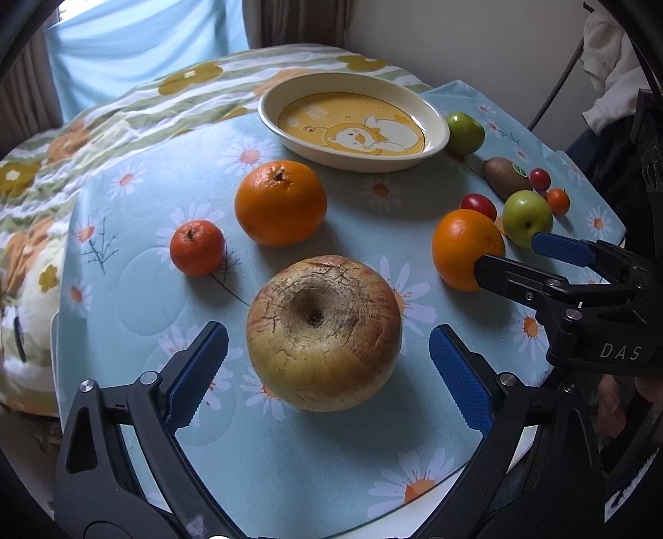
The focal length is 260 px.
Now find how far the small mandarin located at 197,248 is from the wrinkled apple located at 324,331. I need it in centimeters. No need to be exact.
10
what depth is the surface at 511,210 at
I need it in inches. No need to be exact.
7
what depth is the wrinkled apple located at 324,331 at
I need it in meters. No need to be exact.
0.09
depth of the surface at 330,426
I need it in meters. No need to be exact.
0.12
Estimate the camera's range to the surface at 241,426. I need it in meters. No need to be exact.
0.11
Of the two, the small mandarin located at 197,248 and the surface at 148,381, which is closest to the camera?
surface at 148,381
